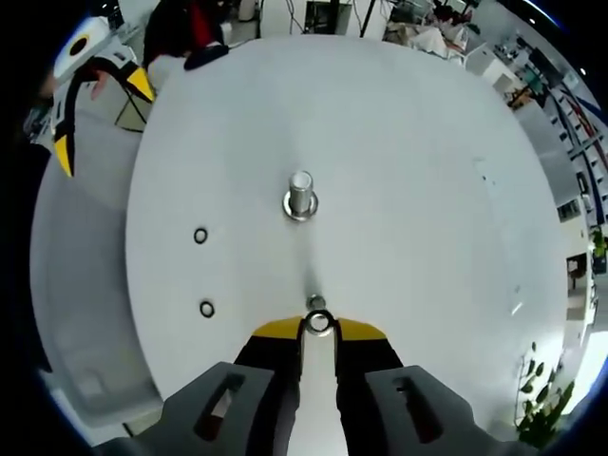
> What's the range from the camera to the point at [213, 313]?
0.181 m
> how far away is the point at [265, 385] from the camera in this shot
0.046 m
> Estimate how far the point at [282, 215] lies from the point at [406, 218] in the physical scene.
0.143 m
> Tell me the distance from the viewpoint to the point at [220, 269].
0.193 m
> Work out how far the point at [300, 108] is from the camera's viewpoint.
0.251 m
> Tell me the distance from the viewpoint to the point at [406, 218].
0.222 m
> The point at [142, 240] and the point at [220, 269]: distance?
0.126 m
> Find the real distance, not the image one, between the point at [265, 385] and the point at [300, 108].
0.303 m
